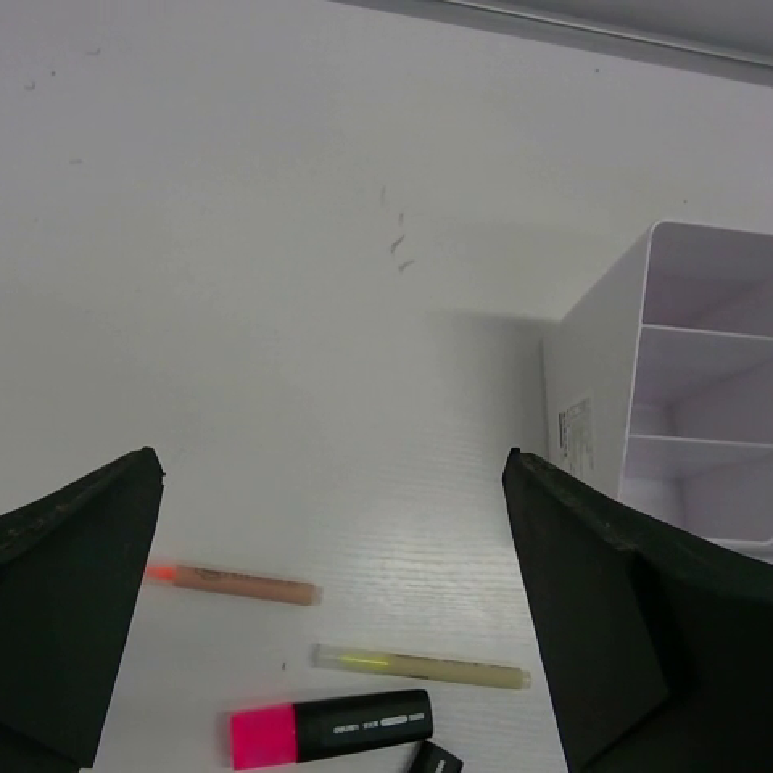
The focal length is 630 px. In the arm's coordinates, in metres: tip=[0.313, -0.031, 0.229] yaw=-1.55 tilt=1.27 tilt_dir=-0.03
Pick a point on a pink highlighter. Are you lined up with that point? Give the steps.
Pink highlighter: at (285, 733)
Going straight down, the gripper lands at: (283, 573)
Gap right in the picture ≈ 0.003 m
Gap up in the picture ≈ -0.080 m
Picture right, in the arm's axes = (cos(yaw), sin(yaw)) = (cos(-1.55), sin(-1.55)) = (0.021, -1.000)
Picture up, in the arm's axes = (-sin(yaw), cos(yaw)) = (1.000, 0.021)
Move = gap right * picture right + gap up * picture up = 0.003 * (0.021, -1.000) + (-0.080) * (1.000, 0.021) = (-0.080, -0.005) m
New position = tip + move = (0.313, -0.031) + (-0.080, -0.005) = (0.233, -0.036) m
Length of the move = sqrt((-0.080)^2 + (-0.005)^2) = 0.080 m
Lined up (within 0.02 m)? 0.080 >= 0.02, so no
